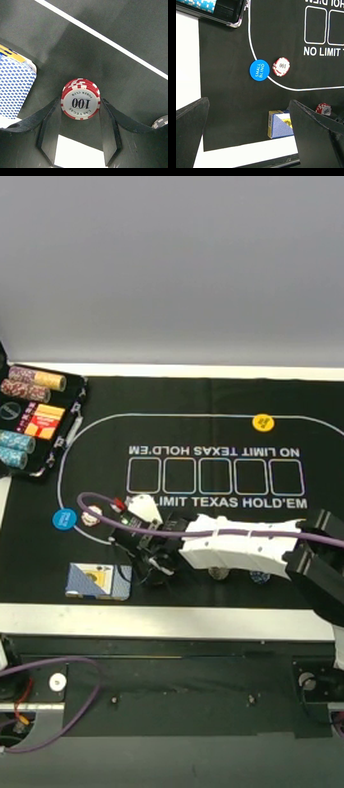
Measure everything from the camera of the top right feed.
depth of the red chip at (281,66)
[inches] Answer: The red chip at (281,66) sits about 14.8in away.
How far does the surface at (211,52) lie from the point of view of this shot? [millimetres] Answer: That's 319mm.
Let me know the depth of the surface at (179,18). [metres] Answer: Maybe 0.287m.
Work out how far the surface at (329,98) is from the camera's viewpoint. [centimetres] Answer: 46.6cm from the camera.
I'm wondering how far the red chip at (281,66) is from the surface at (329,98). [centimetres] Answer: 20.0cm or so.
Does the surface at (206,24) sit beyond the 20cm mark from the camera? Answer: Yep
